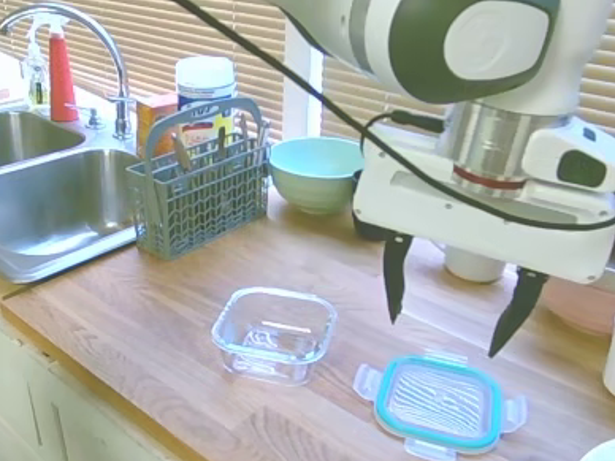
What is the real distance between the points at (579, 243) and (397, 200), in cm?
13.8
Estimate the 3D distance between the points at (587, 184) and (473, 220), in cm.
8.7
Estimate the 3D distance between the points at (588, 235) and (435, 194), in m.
0.113
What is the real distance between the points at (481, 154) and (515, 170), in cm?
2.6
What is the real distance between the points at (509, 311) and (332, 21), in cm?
27.7
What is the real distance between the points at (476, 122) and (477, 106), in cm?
1.1
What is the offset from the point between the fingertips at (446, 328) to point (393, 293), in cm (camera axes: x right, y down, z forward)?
-4.8, -3.2, -0.4
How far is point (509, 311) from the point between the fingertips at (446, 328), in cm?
6.4
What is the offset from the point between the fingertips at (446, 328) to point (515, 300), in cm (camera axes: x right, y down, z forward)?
4.0, -3.0, -5.5
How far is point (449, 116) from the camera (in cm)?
45.4
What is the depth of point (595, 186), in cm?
41.9
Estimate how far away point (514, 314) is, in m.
0.511
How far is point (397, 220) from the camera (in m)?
0.515
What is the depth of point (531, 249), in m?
0.473
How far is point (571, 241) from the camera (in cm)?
45.6
